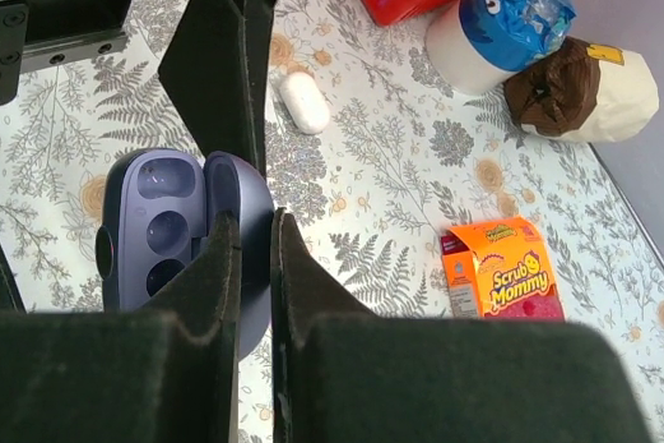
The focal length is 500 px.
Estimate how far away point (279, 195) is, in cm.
49.0
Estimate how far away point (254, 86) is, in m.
0.180
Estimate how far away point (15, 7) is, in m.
0.142
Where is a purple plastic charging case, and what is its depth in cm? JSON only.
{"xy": [163, 203], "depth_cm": 14.7}
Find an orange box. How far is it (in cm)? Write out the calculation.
Location: (500, 275)
Opposite edges: (447, 282), (550, 266)
Span in the image = sqrt((550 - 447)^2 + (282 - 266)^2) = 104 px
Real span: about 11.1 cm
Depth = focal length * real span / span in the image = 500 * 11.1 / 104 = 53.4 cm
